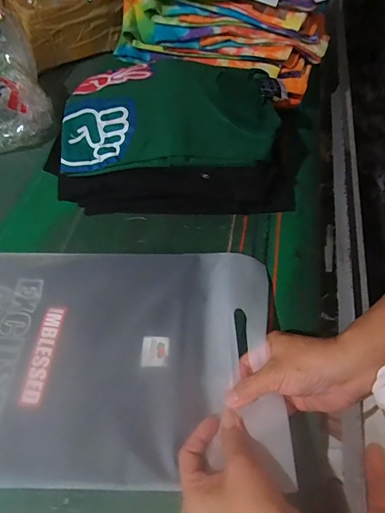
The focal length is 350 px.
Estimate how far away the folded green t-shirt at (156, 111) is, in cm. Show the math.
Opposite edges: (61, 130), (279, 116)
Actual size ≈ 30.2 cm
Size in pixels = sqrt((279 - 61)^2 + (130 - 116)^2) = 218 px
Distance = focal length * actual size / size in pixels = 350 * 30.2 / 218 = 48.5 cm
